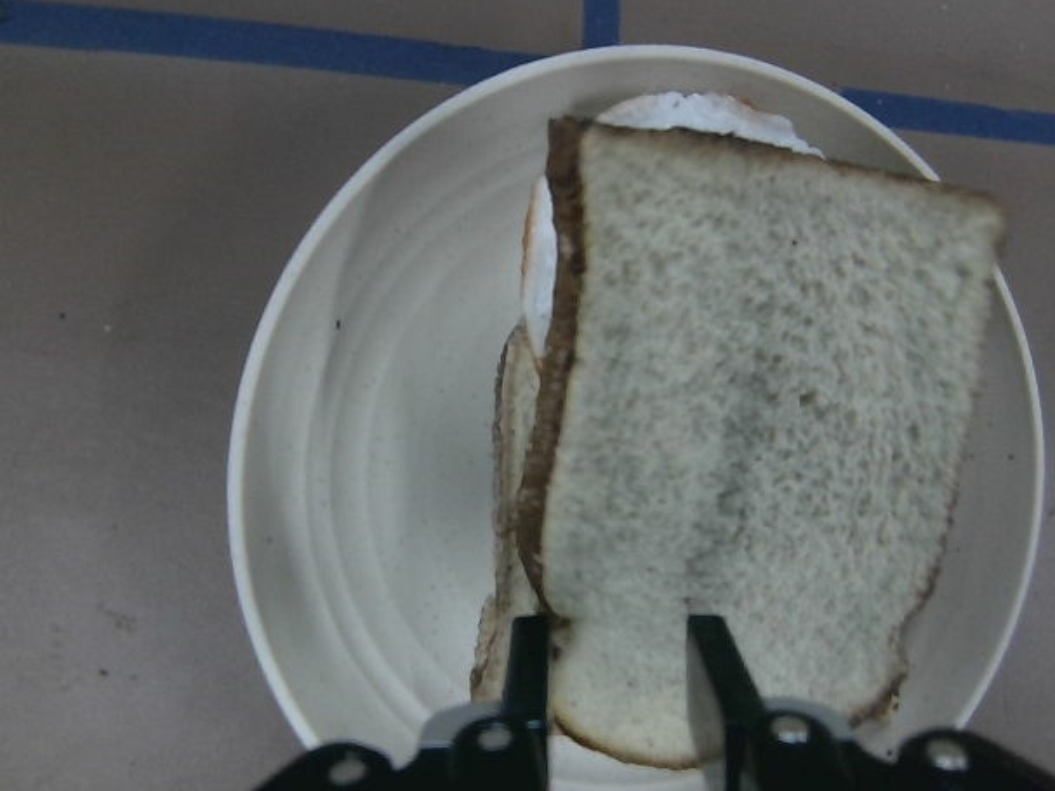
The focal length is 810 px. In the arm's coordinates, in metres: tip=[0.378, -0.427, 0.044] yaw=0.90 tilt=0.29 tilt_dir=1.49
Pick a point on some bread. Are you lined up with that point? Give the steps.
Bread: at (755, 398)
Going straight down, the gripper lands at: (604, 650)
Error right in the picture ≈ 0.031 m
Error up in the picture ≈ 0.053 m
Picture right, in the arm's axes = (cos(yaw), sin(yaw)) = (cos(0.90), sin(0.90)) = (0.622, 0.783)
Picture up, in the arm's axes = (-sin(yaw), cos(yaw)) = (-0.783, 0.622)
Move = error right * picture right + error up * picture up = 0.031 * (0.622, 0.783) + 0.053 * (-0.783, 0.622) = (-0.022, 0.057) m
New position = tip + move = (0.378, -0.427) + (-0.022, 0.057) = (0.356, -0.370) m
Distance to move = sqrt((-0.022)^2 + 0.057^2) = 0.061 m
Lined up (within 0.02 m)? 0.061 >= 0.02, so no
